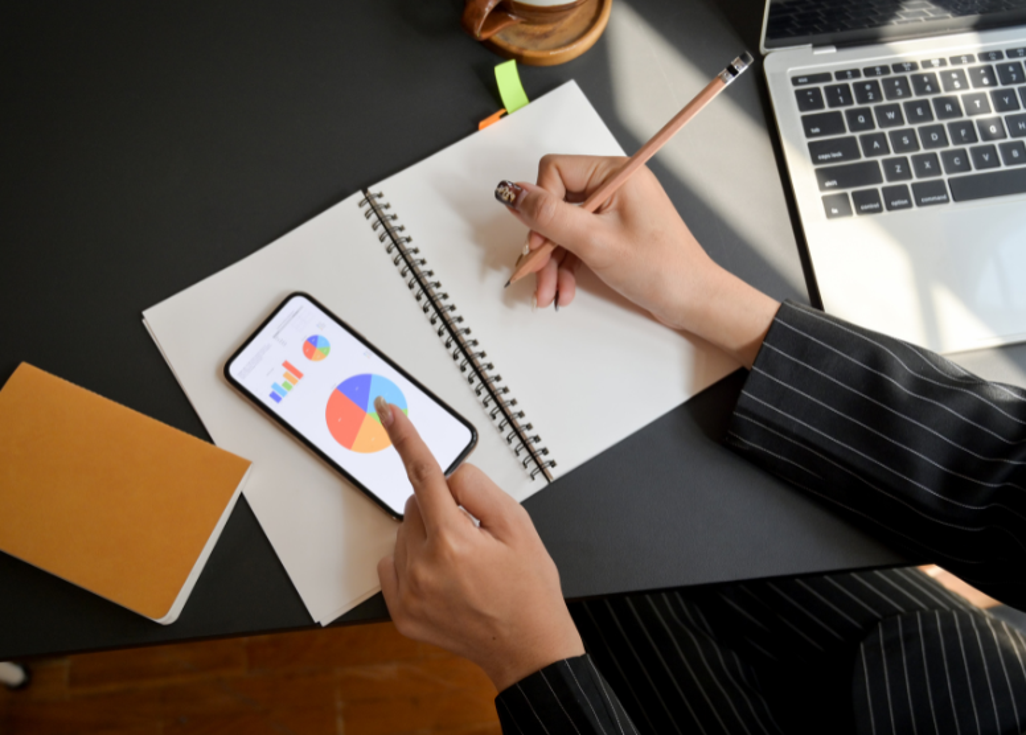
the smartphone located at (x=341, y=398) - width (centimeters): 7.1
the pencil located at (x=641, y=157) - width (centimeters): 0.7
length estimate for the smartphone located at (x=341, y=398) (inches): 5.6
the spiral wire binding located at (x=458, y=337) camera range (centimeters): 50.4
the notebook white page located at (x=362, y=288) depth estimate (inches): 20.2
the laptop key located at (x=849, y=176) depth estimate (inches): 21.0
